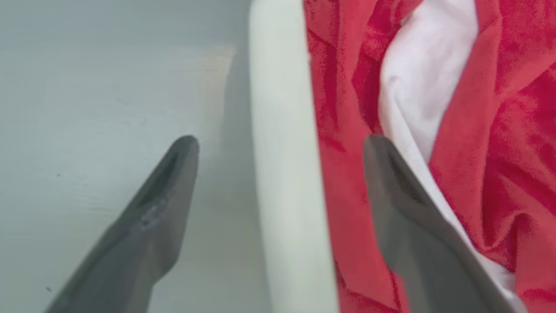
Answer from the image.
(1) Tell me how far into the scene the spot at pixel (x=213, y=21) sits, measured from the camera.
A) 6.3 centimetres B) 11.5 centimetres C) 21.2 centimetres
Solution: C)
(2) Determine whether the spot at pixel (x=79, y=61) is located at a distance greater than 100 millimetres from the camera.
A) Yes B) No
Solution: A)
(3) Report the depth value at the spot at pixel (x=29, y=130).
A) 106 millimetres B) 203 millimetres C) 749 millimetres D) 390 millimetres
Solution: B)
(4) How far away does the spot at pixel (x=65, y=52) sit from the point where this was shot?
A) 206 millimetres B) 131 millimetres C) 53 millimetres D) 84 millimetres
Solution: A)
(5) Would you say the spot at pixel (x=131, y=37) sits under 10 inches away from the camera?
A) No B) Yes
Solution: B)
